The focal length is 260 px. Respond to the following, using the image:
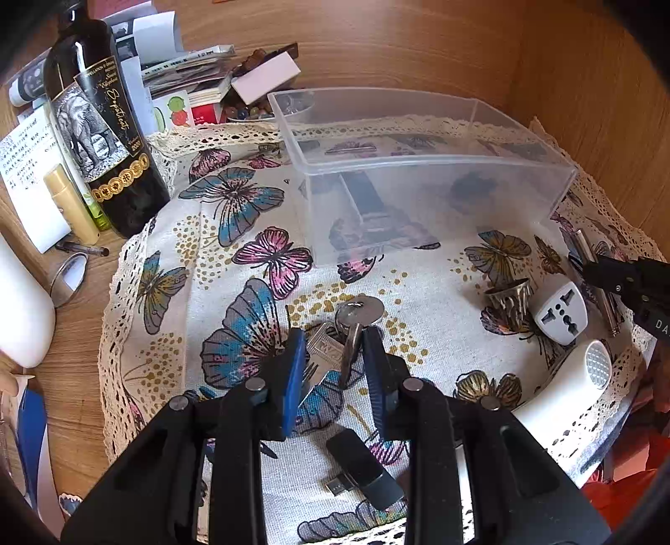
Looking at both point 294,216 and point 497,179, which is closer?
point 497,179

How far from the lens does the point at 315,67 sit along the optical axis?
0.893 ft

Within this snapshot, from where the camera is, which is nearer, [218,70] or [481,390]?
[481,390]

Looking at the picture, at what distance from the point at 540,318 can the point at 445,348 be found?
67 millimetres

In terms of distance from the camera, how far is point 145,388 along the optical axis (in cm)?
10.0

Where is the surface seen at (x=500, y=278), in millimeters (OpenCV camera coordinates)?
(120, 6, 159)

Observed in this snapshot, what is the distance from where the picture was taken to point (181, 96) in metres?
0.167

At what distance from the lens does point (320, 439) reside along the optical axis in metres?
0.100

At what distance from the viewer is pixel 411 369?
12.3 cm

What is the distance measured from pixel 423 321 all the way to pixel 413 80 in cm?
38.0

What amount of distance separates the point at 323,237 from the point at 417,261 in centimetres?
6.6

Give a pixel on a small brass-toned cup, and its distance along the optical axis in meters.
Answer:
(509, 294), 0.126 meters

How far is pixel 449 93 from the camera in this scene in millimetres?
336

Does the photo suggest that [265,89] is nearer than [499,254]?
No

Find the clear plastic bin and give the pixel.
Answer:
(419,168)

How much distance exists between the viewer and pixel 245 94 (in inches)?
8.58

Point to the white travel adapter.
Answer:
(559,312)

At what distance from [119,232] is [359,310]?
230 millimetres

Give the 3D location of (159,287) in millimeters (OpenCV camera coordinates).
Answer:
(-121, 12, 148)

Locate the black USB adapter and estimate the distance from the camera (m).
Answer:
(360,470), 0.088 m

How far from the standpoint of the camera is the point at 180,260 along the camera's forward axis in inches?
6.40

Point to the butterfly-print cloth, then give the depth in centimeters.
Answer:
(235,294), 14.6 centimeters
